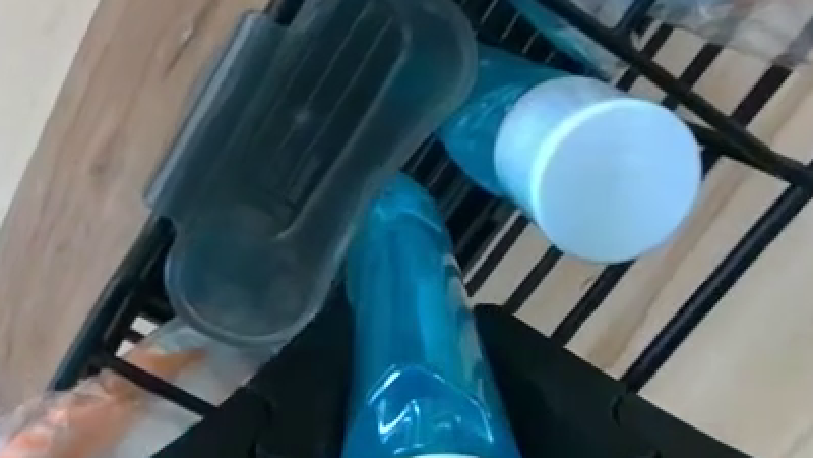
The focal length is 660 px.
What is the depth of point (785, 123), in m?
0.189
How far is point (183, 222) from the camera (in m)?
0.094
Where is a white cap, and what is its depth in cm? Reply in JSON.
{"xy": [598, 153], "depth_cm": 8.4}
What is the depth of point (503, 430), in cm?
7.4
